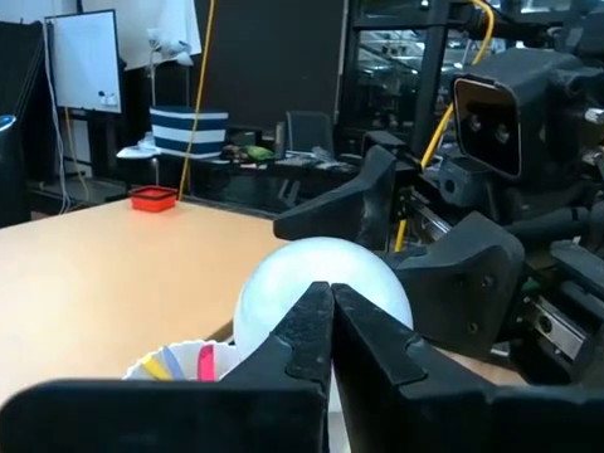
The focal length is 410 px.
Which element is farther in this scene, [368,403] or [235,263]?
[235,263]

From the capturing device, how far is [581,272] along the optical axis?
0.470 ft

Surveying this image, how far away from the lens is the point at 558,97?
16.5 centimetres

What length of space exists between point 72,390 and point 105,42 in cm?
361.9

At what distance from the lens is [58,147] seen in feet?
10.386

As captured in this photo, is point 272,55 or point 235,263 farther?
point 272,55

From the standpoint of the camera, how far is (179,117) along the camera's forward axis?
6.699 ft

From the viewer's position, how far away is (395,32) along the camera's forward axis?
3019mm

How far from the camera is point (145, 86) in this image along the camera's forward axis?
10.724 feet

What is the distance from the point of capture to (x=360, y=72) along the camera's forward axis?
3163mm

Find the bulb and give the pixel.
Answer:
(368,283)

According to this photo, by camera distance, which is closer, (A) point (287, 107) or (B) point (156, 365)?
(B) point (156, 365)

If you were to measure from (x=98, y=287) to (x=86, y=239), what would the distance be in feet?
0.887

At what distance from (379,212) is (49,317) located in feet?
1.970

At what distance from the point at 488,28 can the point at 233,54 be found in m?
2.569

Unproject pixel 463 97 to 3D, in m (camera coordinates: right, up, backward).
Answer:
(0.075, 0.060, -0.194)

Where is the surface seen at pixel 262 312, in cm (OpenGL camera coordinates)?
(-1.2, -2.5, -11.7)

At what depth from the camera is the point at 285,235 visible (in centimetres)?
21.1
